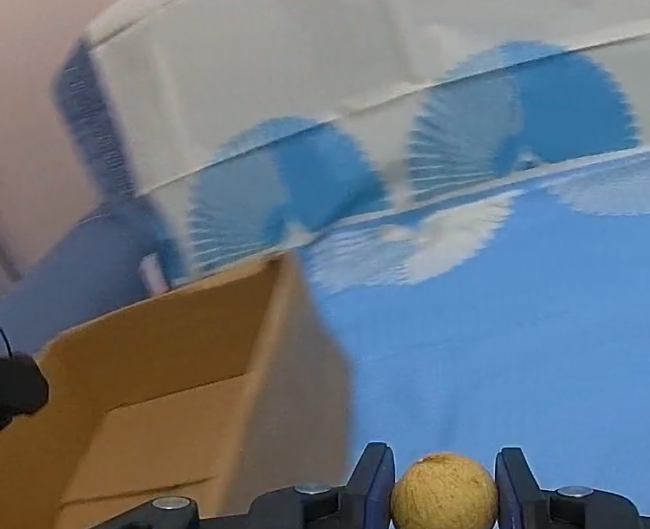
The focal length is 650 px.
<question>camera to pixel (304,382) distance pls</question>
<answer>457mm</answer>
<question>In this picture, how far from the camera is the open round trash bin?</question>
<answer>not in this picture</answer>
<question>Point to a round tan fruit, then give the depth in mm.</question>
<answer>(444,506), 114mm</answer>
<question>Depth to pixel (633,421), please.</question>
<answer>377mm</answer>
